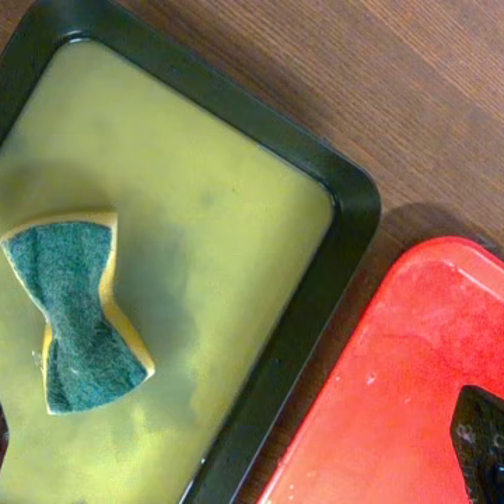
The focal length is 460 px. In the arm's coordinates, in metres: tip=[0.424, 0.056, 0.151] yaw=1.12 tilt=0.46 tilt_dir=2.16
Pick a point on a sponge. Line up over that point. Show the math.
Sponge: pixel (60, 247)
Spot straight below the gripper: (160, 295)
Error right in the picture ≈ -0.048 m
Error up in the picture ≈ 0.028 m
Picture right, in the arm's axes = (cos(yaw), sin(yaw)) = (cos(1.12), sin(1.12)) = (0.436, 0.900)
Picture up, in the arm's axes = (-sin(yaw), cos(yaw)) = (-0.900, 0.436)
Move = error right × picture right + error up × picture up = -0.048 × (0.436, 0.900) + 0.028 × (-0.900, 0.436) = (-0.046, -0.031) m
Goal = tip + move = (0.424, 0.056) + (-0.046, -0.031) = (0.378, 0.025) m
Length of the move = √((-0.046)² + (-0.031)²) = 0.055 m
Lined up to begin with (within 0.02 m)? 0.055 ≥ 0.02, so no
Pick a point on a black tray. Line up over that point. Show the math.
Black tray: pixel (58, 21)
Spot straight below the gripper: (160, 295)
Error right in the picture ≈ -0.051 m
Error up in the picture ≈ 0.134 m
Picture right, in the arm's axes = (cos(yaw), sin(yaw)) = (cos(1.12), sin(1.12)) = (0.436, 0.900)
Picture up, in the arm's axes = (-sin(yaw), cos(yaw)) = (-0.900, 0.436)
Move = error right × picture right + error up × picture up = -0.051 × (0.436, 0.900) + 0.134 × (-0.900, 0.436) = (-0.143, 0.013) m
Goal = tip + move = (0.424, 0.056) + (-0.143, 0.013) = (0.281, 0.069) m
Length of the move = √((-0.143)² + 0.013²) = 0.144 m
Lined up to begin with (within 0.02 m)? 0.144 ≥ 0.02, so no
